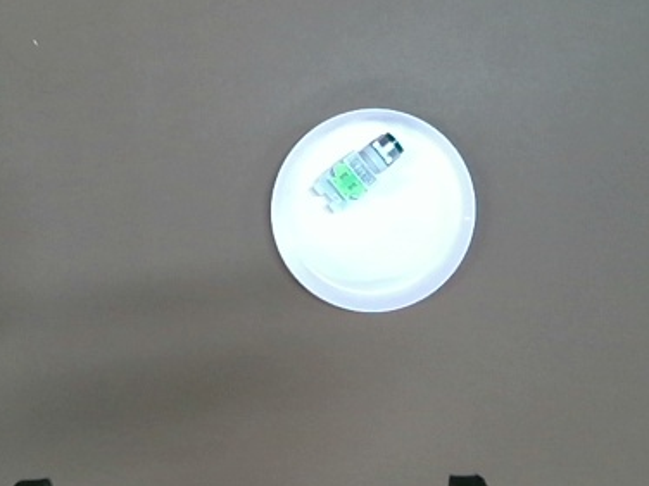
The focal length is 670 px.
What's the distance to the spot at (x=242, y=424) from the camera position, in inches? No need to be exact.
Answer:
About 25 inches.
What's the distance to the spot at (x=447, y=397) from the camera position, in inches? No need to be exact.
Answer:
About 25 inches.
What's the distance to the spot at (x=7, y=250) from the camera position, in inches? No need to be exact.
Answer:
About 24 inches.
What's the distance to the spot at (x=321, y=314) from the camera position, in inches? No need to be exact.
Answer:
About 25 inches.
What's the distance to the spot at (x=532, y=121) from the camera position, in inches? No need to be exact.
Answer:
About 24 inches.
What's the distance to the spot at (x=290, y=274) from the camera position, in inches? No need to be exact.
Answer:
About 25 inches.
